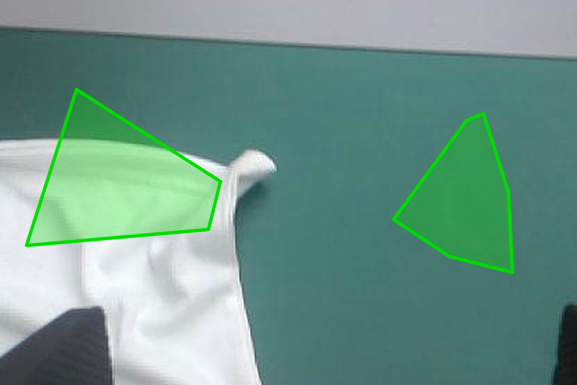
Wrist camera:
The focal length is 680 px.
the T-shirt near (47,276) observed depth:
39.2 cm
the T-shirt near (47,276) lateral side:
Left
